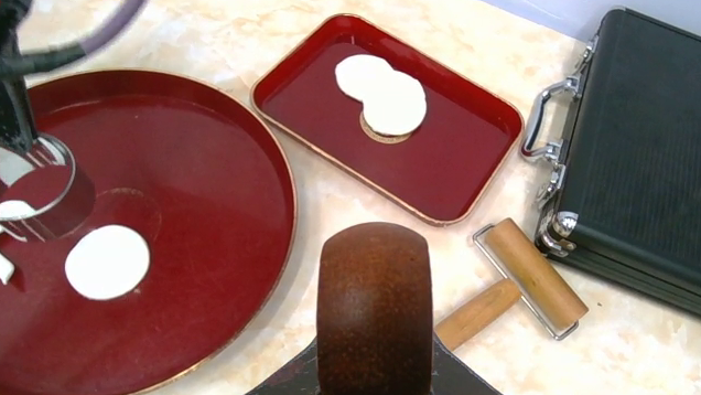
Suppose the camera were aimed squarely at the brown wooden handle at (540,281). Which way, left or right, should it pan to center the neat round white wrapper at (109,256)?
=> left
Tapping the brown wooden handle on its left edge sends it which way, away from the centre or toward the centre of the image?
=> away from the centre
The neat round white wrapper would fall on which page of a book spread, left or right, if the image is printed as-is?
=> left
